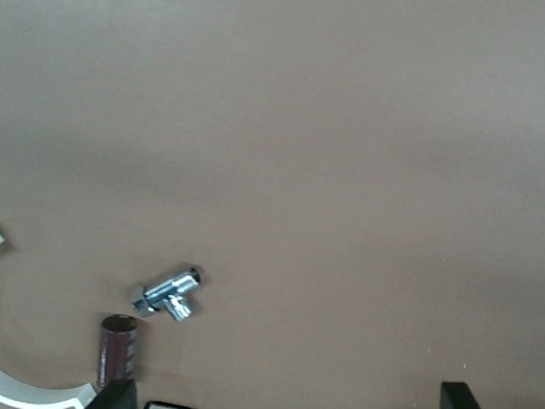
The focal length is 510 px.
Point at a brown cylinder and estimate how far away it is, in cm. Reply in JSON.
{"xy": [118, 351], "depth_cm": 43.9}
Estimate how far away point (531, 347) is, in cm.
45.1
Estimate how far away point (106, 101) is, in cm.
40.3
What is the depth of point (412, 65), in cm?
38.8
